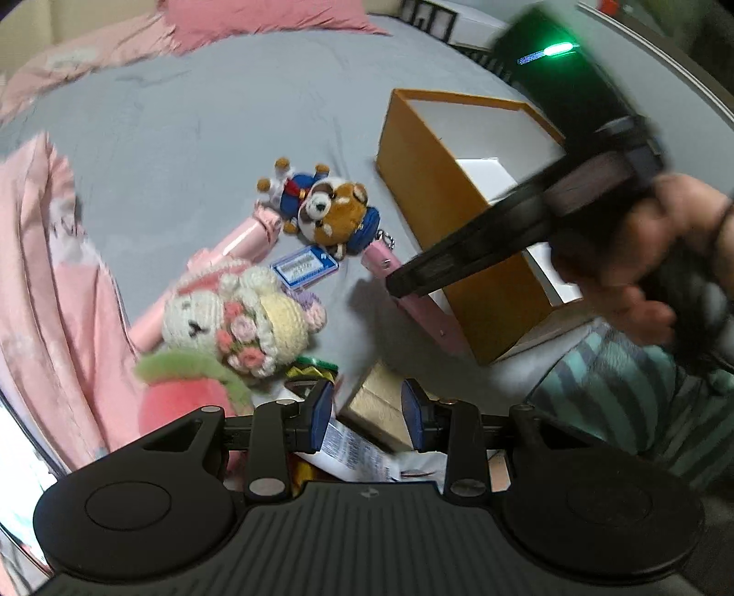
d(the surface at [209, 437], the surface at [176, 399]): 0.135 m
Distance (the surface at [378, 350], the surface at [474, 370]): 0.092 m
range the surface at [195, 94] to the surface at [581, 346]: 0.704 m
lens-to-surface at [147, 224] distance: 0.312 m
depth to the surface at [209, 437]: 0.075 m
depth order the surface at [195, 94] vs the surface at [581, 346] - farther: the surface at [195, 94]
